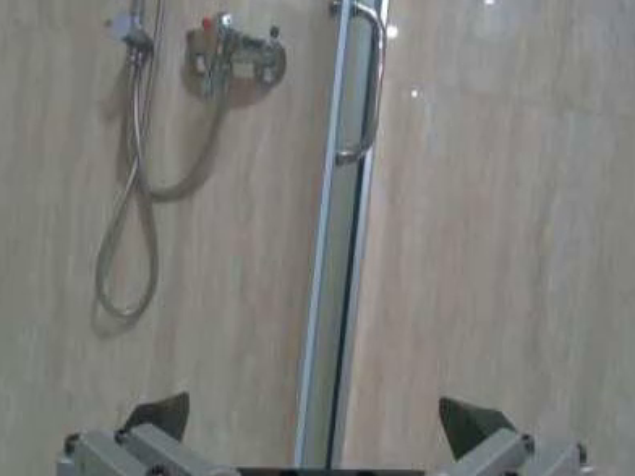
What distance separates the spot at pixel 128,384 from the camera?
approx. 110.3 centimetres

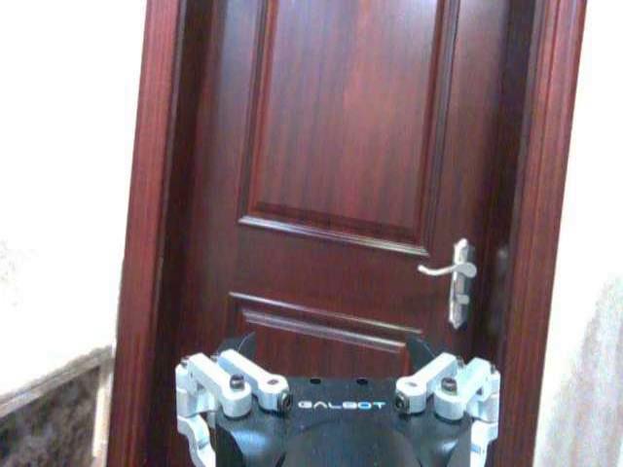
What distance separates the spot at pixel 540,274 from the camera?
approx. 57.8 centimetres

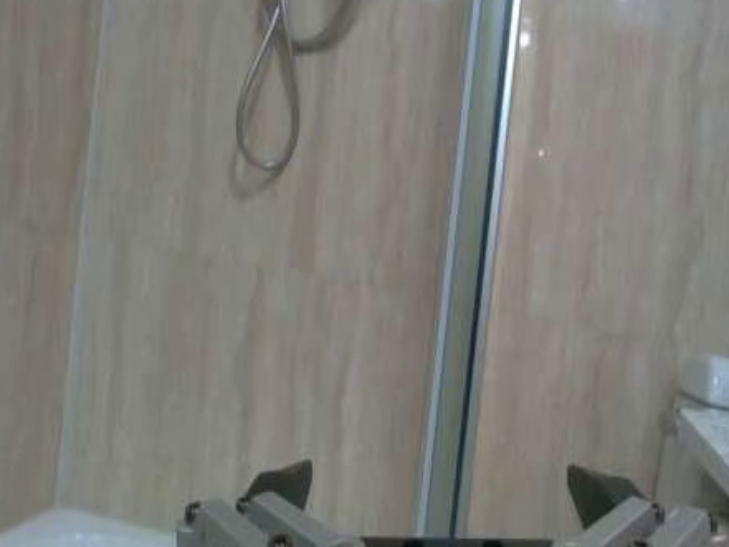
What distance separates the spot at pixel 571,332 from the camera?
approx. 102.6 centimetres

